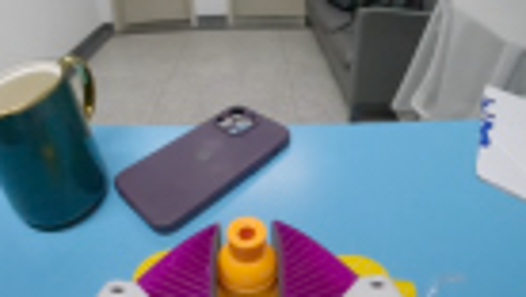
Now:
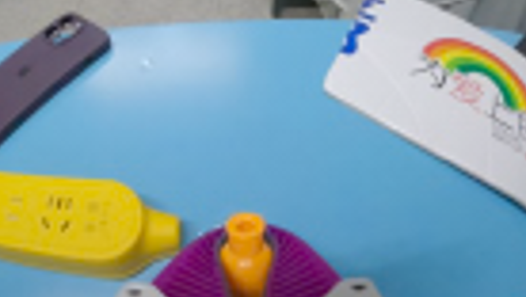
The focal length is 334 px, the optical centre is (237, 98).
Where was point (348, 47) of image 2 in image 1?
[484, 140]
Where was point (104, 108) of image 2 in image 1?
[301, 198]
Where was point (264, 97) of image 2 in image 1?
[437, 185]
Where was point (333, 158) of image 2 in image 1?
[495, 226]
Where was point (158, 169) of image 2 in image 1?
[370, 250]
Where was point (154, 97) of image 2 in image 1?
[347, 188]
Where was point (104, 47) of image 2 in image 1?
[284, 142]
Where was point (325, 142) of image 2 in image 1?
[488, 216]
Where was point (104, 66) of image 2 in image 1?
[282, 161]
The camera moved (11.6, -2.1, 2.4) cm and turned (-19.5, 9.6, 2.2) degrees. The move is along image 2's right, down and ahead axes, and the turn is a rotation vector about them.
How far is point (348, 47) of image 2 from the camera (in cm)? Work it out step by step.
In image 1: (484, 140)
Lens distortion: too large to triangulate
Depth ≈ 31.1 cm
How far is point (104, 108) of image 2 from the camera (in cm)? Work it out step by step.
In image 1: (301, 198)
Lens distortion: too large to triangulate
Depth ≈ 25.7 cm
